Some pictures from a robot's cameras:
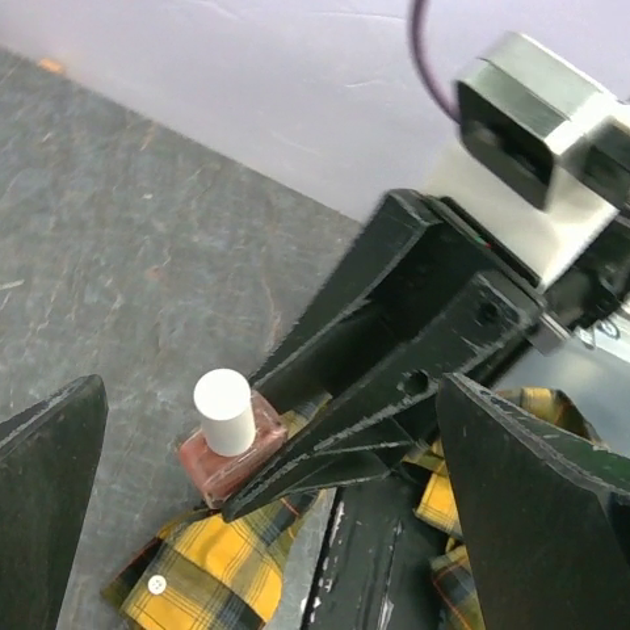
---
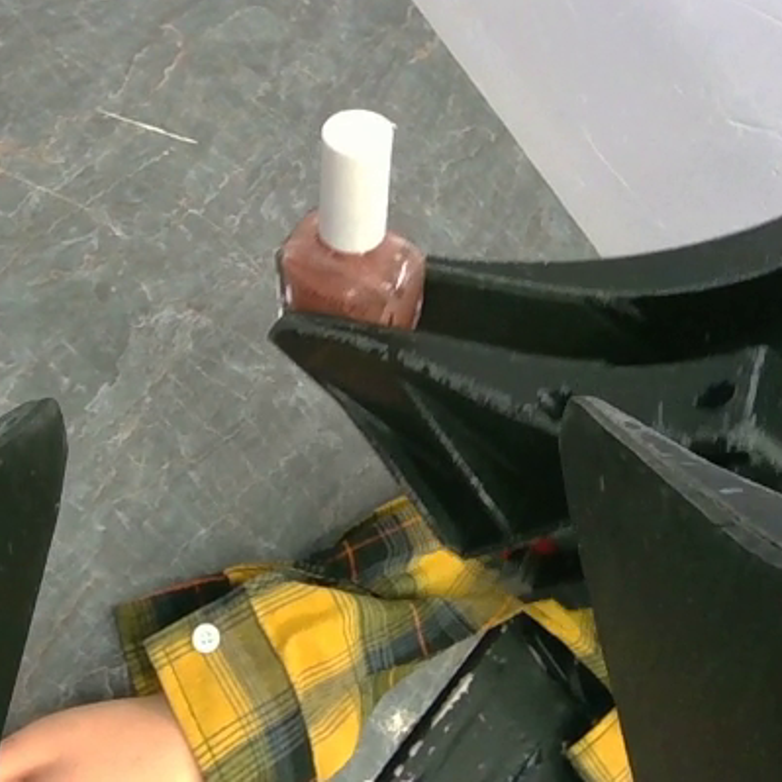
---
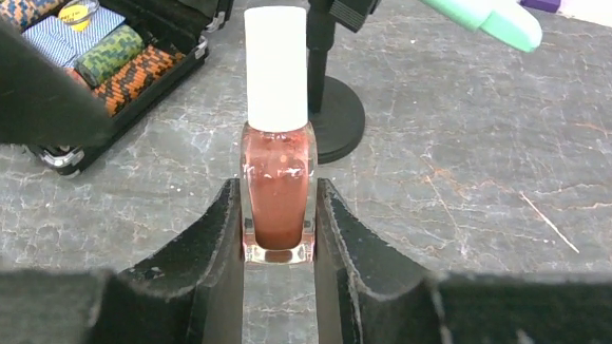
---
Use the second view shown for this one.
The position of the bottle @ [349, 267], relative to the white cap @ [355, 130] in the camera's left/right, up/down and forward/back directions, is 0cm to the left, 3cm down and 2cm forward.
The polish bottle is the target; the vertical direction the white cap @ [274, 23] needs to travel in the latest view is down.
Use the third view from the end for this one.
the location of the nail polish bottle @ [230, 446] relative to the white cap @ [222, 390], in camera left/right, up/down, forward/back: 0cm to the right, 2cm down and 1cm forward
